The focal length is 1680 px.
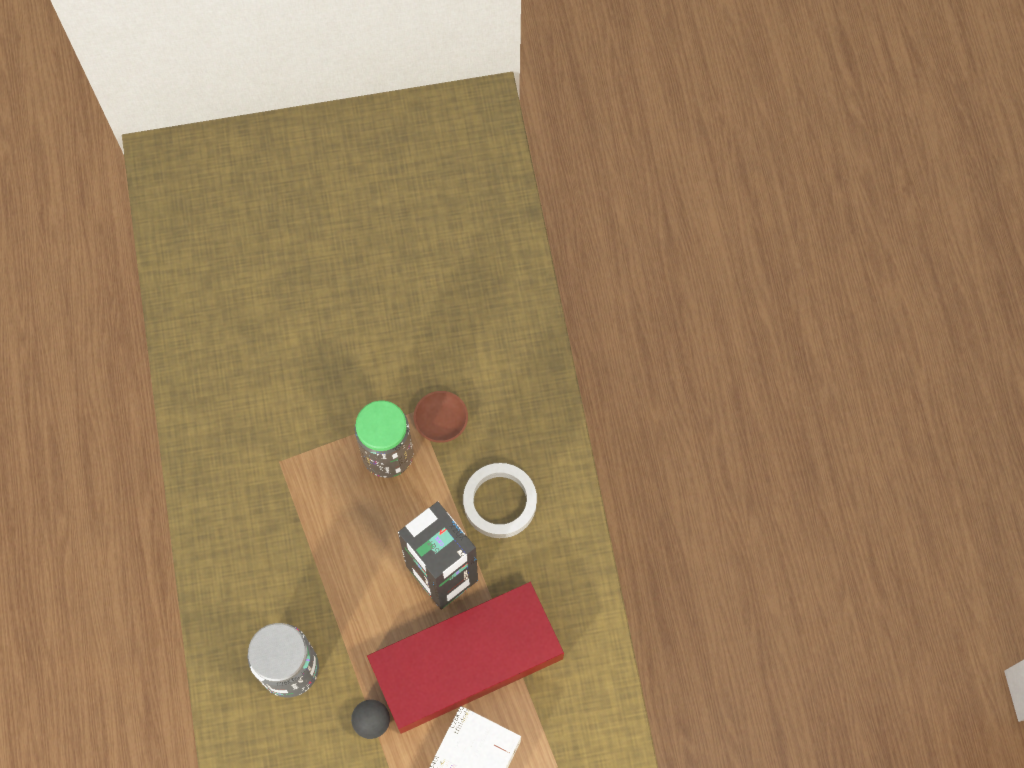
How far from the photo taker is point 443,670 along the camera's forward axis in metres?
2.247

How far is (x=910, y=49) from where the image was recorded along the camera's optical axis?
3638 millimetres

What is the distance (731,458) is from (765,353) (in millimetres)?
236

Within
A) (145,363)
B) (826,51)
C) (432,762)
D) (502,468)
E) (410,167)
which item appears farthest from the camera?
(826,51)

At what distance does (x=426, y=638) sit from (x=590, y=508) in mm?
303

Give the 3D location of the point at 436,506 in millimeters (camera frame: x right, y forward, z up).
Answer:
(-97, 2164, -158)

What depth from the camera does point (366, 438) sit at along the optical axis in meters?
2.257

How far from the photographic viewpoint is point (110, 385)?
338.1 cm

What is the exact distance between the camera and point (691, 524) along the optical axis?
10.804ft

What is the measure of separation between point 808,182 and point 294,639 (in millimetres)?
1797

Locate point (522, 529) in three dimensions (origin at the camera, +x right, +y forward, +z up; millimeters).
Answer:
(15, 2356, -205)

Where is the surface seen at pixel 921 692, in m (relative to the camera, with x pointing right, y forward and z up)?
(0.779, 3.188, -0.587)

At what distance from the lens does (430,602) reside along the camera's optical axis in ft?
7.642

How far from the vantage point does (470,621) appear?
2268mm

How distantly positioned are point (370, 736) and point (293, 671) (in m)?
0.151

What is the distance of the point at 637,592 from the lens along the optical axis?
3.249 metres

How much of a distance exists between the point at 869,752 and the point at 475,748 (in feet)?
3.960

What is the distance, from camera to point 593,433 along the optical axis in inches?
131.99

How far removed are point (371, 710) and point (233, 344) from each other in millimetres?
583

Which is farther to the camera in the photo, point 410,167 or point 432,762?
point 410,167

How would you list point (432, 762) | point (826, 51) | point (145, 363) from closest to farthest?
point (432, 762) → point (145, 363) → point (826, 51)

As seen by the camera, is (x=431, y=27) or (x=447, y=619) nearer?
(x=447, y=619)

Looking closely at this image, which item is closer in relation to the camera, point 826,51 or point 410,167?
point 410,167
